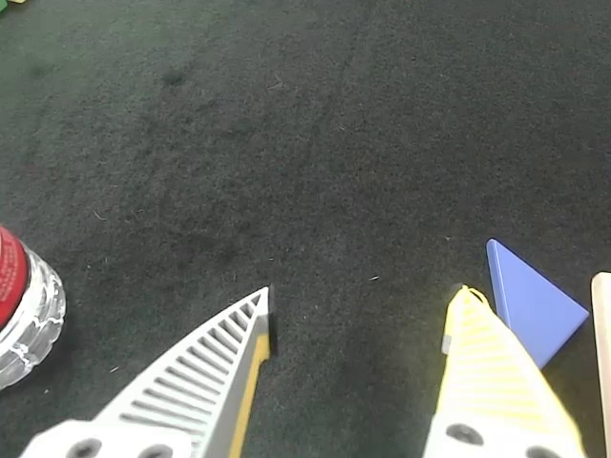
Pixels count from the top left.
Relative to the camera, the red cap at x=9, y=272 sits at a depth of 0.150 m.
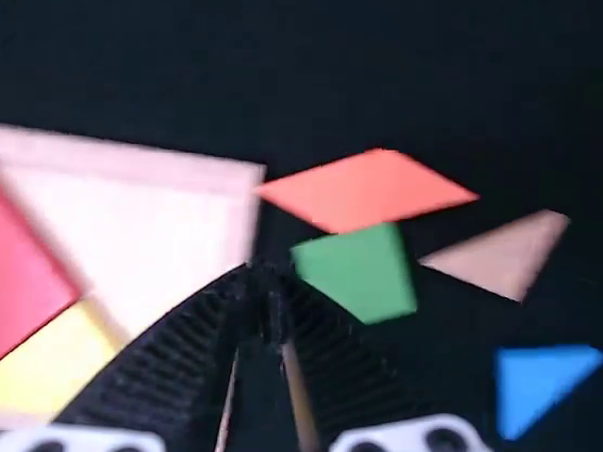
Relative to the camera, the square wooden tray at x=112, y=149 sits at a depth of 0.182 m.
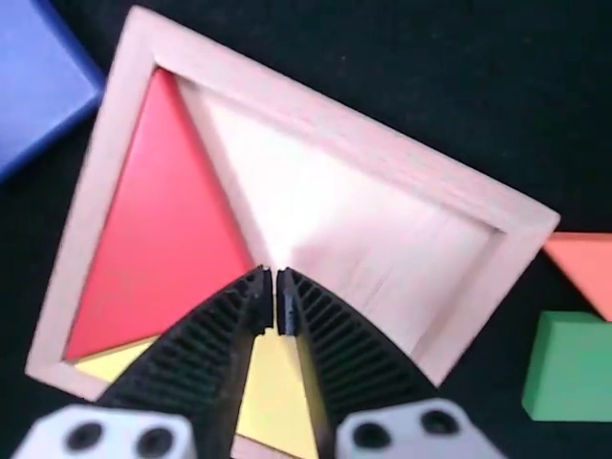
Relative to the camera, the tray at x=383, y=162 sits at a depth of 0.119 m.
